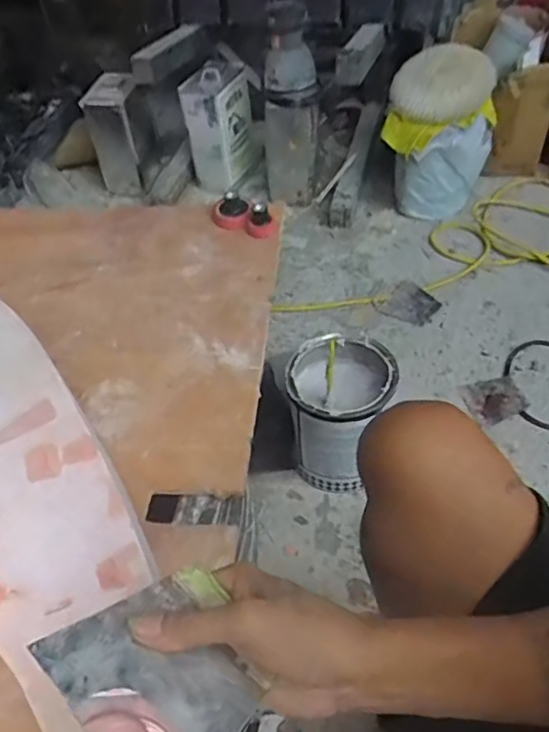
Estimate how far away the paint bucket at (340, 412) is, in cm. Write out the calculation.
Opposite edges: (339, 333), (339, 492)
True size ≈ 24.7 cm
Size in the image = 492 - 333 = 159 px
Focal length ≈ 570 px
Depth = focal length · true size / size in the image = 570 · 24.7 / 159 = 88.5 cm
